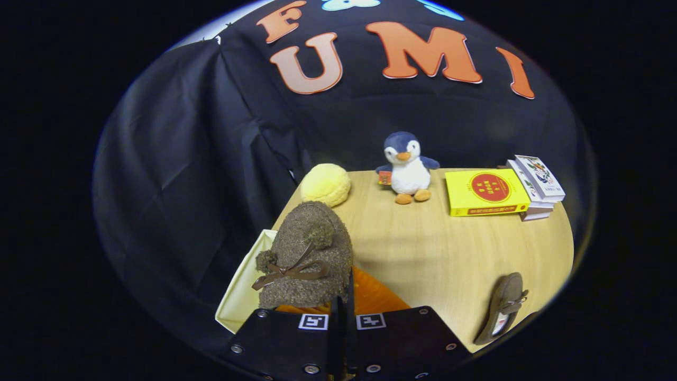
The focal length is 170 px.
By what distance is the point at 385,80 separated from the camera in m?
0.456

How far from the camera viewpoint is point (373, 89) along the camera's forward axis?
502 millimetres

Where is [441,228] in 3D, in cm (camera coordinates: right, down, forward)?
(25.8, 9.3, 39.8)

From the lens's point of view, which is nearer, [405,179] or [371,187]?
[405,179]

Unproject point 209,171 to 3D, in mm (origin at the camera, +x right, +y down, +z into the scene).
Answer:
(-596, -134, 595)

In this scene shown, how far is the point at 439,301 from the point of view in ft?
0.851

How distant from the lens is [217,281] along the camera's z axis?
21.02 inches

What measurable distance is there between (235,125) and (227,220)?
0.539 m

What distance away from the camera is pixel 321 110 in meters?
0.661

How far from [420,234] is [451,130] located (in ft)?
1.490

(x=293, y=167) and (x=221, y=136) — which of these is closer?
(x=221, y=136)

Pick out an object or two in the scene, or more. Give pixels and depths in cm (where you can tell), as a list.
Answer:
- penguin (406, 168): 45.7 cm
- box (240, 296): 23.2 cm
- fuzzy brown shoe (307, 259)
- table (433, 254): 35.3 cm
- yellow plush (326, 183): 50.7 cm

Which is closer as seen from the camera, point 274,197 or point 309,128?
point 309,128

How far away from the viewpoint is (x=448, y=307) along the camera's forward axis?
0.239 meters

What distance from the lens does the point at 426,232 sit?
40.6 centimetres

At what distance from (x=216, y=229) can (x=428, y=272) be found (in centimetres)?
81.4

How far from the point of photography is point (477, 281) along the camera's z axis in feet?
0.839

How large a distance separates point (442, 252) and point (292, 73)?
0.906 meters
